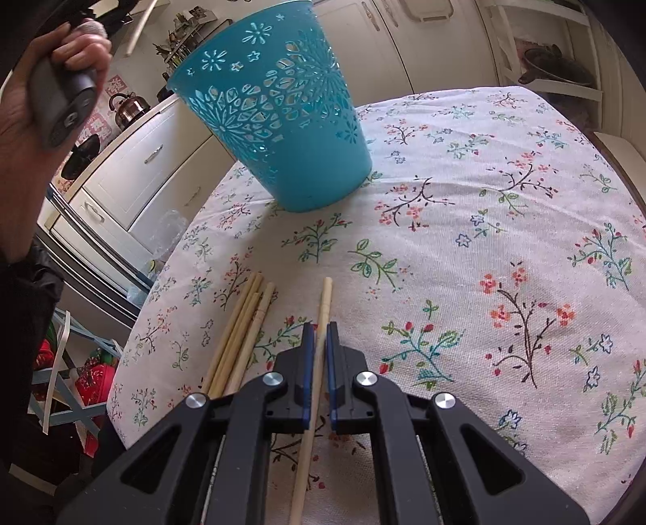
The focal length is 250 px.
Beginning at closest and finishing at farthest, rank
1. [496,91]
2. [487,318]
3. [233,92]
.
[487,318] < [233,92] < [496,91]

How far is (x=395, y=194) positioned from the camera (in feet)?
0.569

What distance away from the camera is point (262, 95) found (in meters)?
0.122

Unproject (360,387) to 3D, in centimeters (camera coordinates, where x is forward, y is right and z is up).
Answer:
(7.1, 1.2, -3.7)

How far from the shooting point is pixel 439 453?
4.7 cm

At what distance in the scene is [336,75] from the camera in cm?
13.9

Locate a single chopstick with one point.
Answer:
(319, 343)

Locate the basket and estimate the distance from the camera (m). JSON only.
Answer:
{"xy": [279, 109], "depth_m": 0.133}

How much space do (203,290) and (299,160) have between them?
0.144 meters

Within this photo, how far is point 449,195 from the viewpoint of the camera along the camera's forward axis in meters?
0.149

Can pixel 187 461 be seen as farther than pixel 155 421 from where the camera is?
No

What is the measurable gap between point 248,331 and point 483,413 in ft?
0.477

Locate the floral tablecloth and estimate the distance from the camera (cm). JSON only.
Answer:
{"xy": [485, 226], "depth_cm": 12.2}

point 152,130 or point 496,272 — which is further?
point 152,130

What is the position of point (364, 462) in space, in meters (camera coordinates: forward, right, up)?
(0.082, 0.018, -0.082)

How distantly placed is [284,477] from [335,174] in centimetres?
20.3

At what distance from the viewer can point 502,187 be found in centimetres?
13.0

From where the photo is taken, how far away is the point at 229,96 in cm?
12.0

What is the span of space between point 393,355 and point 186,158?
1430 mm

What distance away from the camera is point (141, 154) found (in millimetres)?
879
